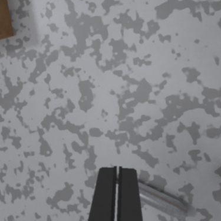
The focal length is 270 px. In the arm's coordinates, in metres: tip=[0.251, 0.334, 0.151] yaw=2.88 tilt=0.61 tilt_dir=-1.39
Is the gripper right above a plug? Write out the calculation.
Plug: pixel (161, 201)
Going straight down, the gripper lands at: (148, 132)
Offset right in the picture ≈ 0.011 m
Offset up in the picture ≈ -0.038 m
Picture right, in the arm's axes = (cos(yaw), sin(yaw)) = (cos(2.88), sin(2.88)) = (-0.966, 0.259)
Picture up, in the arm's axes = (-sin(yaw), cos(yaw)) = (-0.259, -0.966)
Move = offset right × picture right + offset up × picture up = 0.011 × (-0.966, 0.259) + (-0.038) × (-0.259, -0.966) = (-0.001, 0.040) m
Goal = tip + move = (0.251, 0.334) + (-0.001, 0.040) = (0.250, 0.374) m
Distance to move = √((-0.001)² + 0.040²) = 0.040 m
Lined up (within 0.02 m)? 0.040 ≥ 0.02, so no
